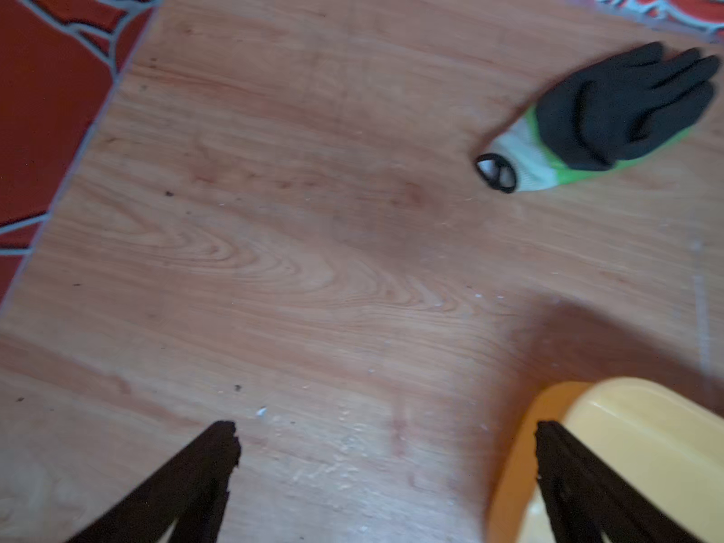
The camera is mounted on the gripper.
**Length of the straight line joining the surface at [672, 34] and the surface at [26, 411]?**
66.7 centimetres

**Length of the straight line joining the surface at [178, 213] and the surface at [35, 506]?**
21.7 centimetres

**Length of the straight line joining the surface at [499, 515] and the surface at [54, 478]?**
31.5 centimetres

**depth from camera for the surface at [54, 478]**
23.2 centimetres

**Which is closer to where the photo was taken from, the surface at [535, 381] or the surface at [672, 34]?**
the surface at [535, 381]

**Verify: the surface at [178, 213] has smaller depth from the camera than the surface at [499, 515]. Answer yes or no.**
no

